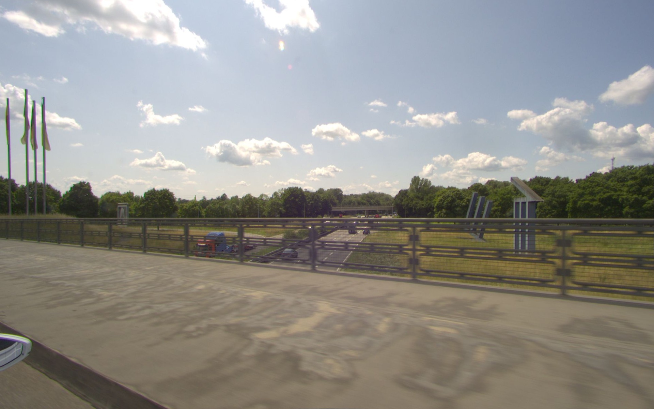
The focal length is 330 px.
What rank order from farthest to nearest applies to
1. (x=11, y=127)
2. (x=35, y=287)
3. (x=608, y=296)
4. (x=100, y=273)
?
(x=11, y=127) → (x=608, y=296) → (x=100, y=273) → (x=35, y=287)

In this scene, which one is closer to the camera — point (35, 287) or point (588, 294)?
point (35, 287)

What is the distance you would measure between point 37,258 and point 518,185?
6896 centimetres

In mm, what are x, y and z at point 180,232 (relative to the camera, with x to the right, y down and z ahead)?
(-4215, 590, 9615)

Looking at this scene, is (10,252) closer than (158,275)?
No

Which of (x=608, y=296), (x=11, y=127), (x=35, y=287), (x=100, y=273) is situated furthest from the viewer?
(x=11, y=127)

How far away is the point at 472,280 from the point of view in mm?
37895

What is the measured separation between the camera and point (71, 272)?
710cm

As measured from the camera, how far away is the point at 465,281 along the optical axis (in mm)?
37524

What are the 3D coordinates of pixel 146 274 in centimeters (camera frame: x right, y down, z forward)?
(-363, 124, 672)

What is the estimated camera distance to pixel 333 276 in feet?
137

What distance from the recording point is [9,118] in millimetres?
55406

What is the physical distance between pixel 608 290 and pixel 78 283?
30684 millimetres

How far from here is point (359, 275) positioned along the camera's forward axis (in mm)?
39027

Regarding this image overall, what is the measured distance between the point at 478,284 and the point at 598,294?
43.1 ft

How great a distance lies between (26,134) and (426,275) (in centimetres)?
6255

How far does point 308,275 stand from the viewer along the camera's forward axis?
4201 centimetres

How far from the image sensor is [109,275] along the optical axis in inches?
266

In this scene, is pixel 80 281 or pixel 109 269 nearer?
pixel 80 281

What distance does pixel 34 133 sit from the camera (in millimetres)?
57189

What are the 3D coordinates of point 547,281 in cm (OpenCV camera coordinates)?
(2256, 691, 3428)

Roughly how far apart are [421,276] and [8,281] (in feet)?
122

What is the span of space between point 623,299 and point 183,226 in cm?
2666
